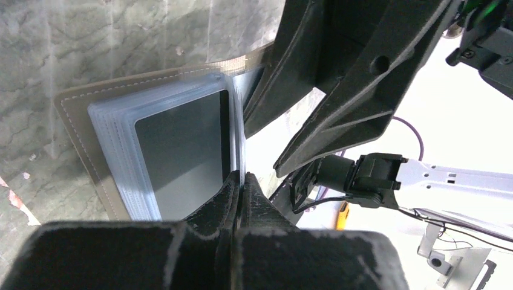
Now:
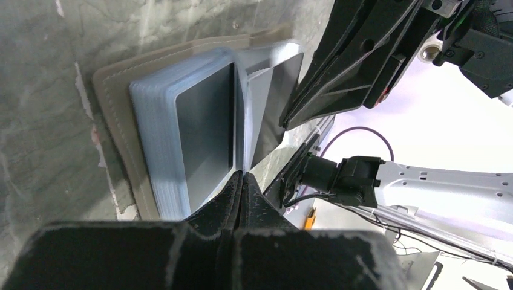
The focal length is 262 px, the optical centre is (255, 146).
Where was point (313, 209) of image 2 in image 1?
[345, 203]
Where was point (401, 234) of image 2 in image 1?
[446, 228]
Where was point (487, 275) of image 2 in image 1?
out of view
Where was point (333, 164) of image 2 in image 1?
[349, 161]
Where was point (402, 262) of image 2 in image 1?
[450, 257]
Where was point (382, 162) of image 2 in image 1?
[403, 161]
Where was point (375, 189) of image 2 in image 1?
[394, 191]
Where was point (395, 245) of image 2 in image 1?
[442, 239]
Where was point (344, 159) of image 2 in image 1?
[362, 156]
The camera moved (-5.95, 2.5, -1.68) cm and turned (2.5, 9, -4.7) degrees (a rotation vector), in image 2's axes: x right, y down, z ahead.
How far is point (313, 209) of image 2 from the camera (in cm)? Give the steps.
Match in image 1: (345, 203)
Lens distortion: small
Corrected for the turn = (345, 203) rotated by (-2.5, -9, 4.7) degrees = (297, 218)
Parallax in x = 297 - 313 = -16 px
Pixels from centre = 297 - 255 = 42 px
Depth = (focal length · move right - pixels from centre · move ahead) / parallax = (262 · (-5.95) - 42 · (-1.68)) / (-16) = (-1558.9 - (-70.56)) / (-16) = -1488.34 / (-16) = 93.0 cm
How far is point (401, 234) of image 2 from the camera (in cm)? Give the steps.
Match in image 1: (446, 228)
Lens distortion: small
Corrected for the turn = (446, 228) rotated by (-2.5, -9, 4.7) degrees = (384, 245)
Parallax in x = 384 - 401 = -17 px
Pixels from centre = 384 - 255 = 129 px
Depth = (focal length · move right - pixels from centre · move ahead) / parallax = (262 · (-5.95) - 129 · (-1.68)) / (-17) = (-1558.9 - (-216.72)) / (-17) = -1342.18 / (-17) = 79.0 cm
